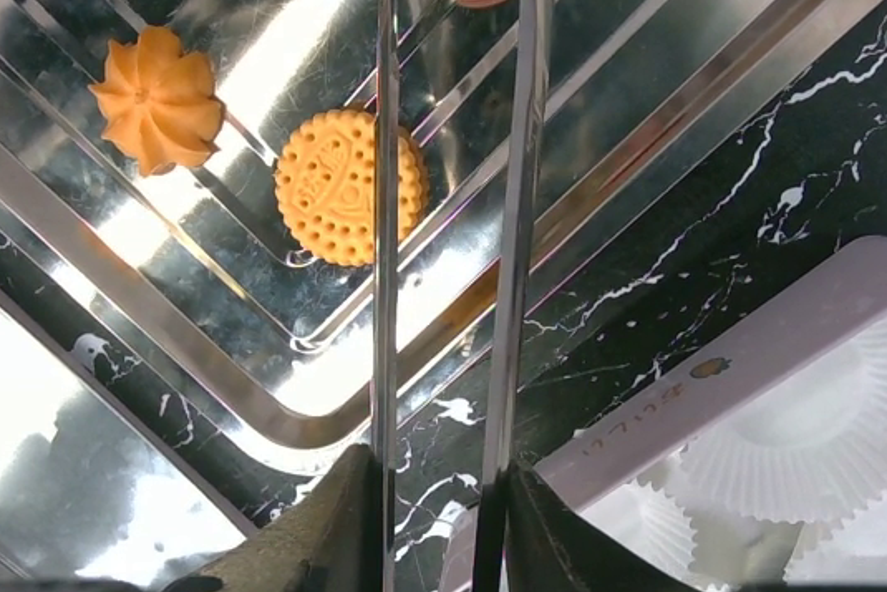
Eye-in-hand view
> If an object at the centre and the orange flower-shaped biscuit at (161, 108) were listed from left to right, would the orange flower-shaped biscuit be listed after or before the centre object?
before
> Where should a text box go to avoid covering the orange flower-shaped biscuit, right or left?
right
